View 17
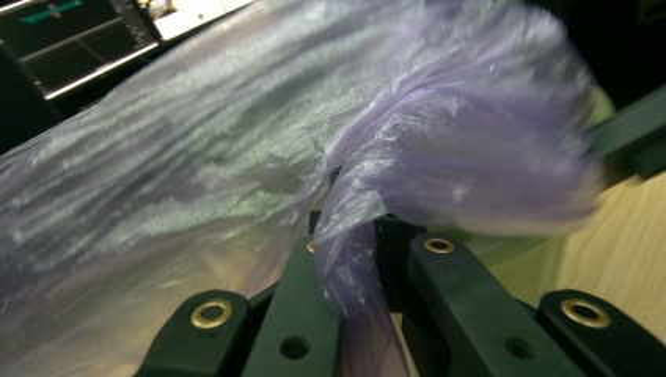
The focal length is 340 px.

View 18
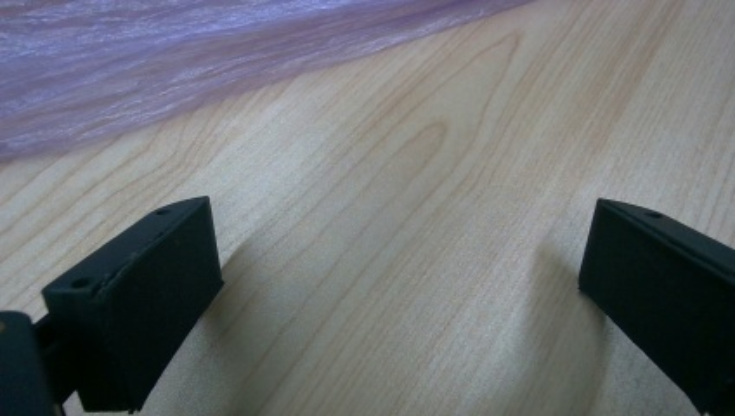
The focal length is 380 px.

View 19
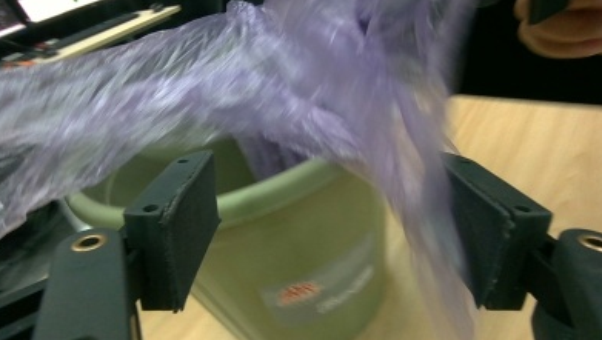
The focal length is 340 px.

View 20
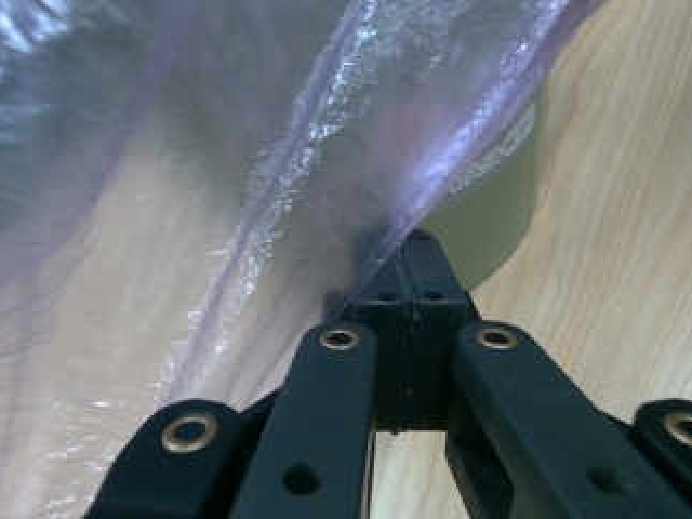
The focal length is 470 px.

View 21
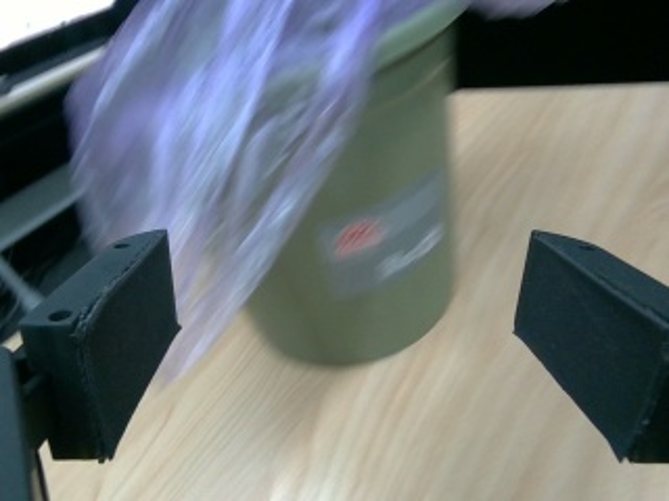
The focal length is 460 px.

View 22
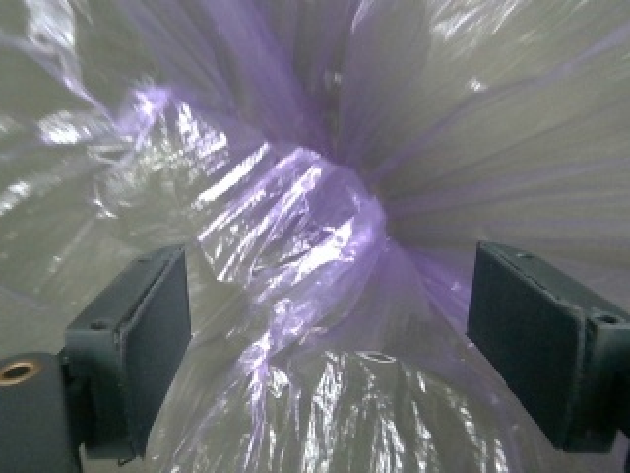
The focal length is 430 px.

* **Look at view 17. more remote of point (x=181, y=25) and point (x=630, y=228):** point (x=181, y=25)
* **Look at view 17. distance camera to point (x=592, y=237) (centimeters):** 32.9
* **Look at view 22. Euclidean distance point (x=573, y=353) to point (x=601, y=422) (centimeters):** 1.2
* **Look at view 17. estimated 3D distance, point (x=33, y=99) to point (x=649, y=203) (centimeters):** 169.3
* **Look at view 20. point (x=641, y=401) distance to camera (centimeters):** 17.4
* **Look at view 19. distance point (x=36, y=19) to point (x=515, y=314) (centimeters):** 201.3
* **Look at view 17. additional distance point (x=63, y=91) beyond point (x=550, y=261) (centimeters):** 112.7
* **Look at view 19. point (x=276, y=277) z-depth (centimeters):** 18.3
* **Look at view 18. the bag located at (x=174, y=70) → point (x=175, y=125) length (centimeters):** 2.4
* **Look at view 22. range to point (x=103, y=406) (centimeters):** 6.4
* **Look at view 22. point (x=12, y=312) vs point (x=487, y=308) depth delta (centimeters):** 11.7
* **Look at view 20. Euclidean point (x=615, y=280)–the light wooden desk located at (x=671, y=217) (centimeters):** 4.5
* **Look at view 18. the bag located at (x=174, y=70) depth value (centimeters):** 12.8
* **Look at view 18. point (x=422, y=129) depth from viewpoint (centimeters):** 11.8
